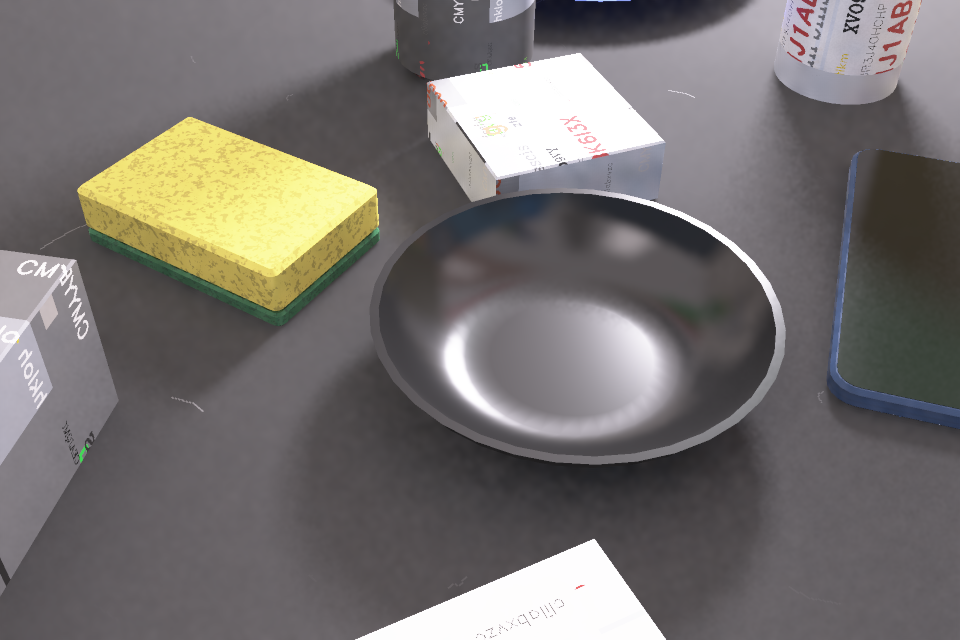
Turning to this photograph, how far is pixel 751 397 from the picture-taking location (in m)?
0.326

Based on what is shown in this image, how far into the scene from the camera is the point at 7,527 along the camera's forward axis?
0.985 feet

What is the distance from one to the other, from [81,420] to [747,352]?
0.688 feet

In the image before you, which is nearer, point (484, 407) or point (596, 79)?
point (484, 407)

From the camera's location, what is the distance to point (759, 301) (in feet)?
1.190

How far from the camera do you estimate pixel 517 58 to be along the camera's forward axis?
50.5 centimetres

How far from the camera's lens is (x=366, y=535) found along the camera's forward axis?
0.319 meters

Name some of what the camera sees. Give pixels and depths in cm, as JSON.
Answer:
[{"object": "box", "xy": [542, 131], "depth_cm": 43.0}, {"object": "bowl", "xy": [577, 327], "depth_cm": 38.1}]

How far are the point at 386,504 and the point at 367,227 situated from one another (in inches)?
4.83

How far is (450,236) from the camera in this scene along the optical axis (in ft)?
1.284

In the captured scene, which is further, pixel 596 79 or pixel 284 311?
pixel 596 79

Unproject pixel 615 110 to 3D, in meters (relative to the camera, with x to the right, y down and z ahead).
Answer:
(0.055, -0.085, 0.443)

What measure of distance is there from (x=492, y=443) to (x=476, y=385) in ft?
0.165

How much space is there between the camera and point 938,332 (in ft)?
1.229

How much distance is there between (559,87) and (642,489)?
19.3 centimetres

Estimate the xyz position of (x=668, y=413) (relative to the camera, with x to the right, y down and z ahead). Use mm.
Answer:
(60, 30, 349)

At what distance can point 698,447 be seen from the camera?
346mm

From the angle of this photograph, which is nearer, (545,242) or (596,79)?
(545,242)
